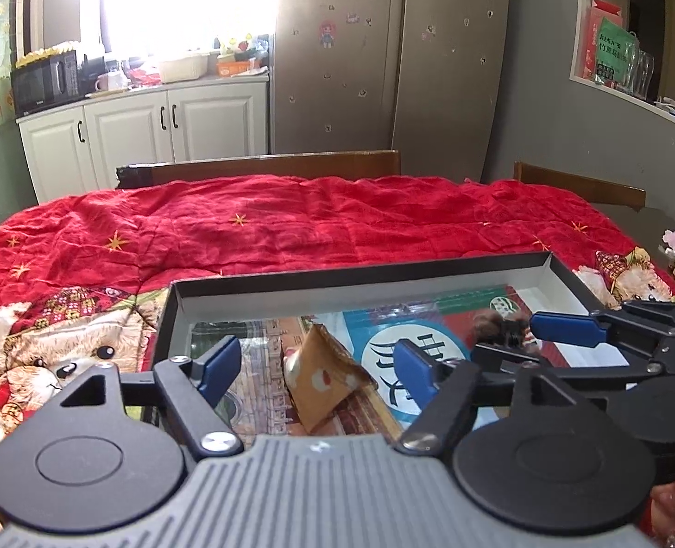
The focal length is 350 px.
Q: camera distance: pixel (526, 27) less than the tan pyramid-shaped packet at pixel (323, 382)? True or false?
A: false
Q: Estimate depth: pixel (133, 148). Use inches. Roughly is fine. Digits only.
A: 53
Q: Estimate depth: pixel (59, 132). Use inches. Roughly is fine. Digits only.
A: 46
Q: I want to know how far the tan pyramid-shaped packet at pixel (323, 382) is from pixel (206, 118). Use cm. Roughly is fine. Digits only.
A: 152
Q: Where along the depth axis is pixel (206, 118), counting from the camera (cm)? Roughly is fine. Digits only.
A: 136
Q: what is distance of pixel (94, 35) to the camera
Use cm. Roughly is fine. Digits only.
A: 121
